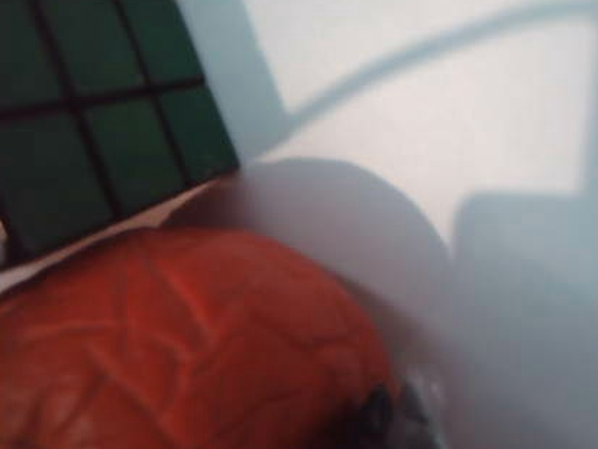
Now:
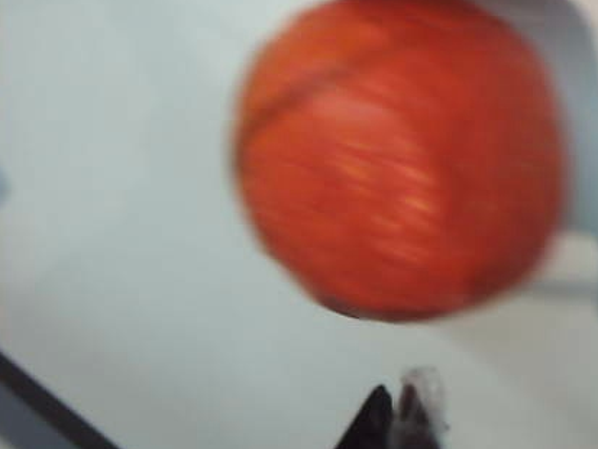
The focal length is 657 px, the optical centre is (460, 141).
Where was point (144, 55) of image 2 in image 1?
out of view
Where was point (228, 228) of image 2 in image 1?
out of view
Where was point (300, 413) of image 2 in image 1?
out of view
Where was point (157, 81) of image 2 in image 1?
out of view
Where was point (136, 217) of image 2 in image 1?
out of view
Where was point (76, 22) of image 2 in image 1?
out of view
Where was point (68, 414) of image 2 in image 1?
out of view
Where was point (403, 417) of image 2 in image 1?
on the gripper
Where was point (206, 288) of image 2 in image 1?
out of view
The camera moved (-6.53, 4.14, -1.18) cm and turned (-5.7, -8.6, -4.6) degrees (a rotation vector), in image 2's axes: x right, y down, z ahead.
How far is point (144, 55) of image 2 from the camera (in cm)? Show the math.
In image 1: out of view, so can't triangulate
Depth by eye ≈ 21.1 cm
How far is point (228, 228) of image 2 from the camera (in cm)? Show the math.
In image 1: out of view, so can't triangulate
Depth by eye ≈ 21.9 cm
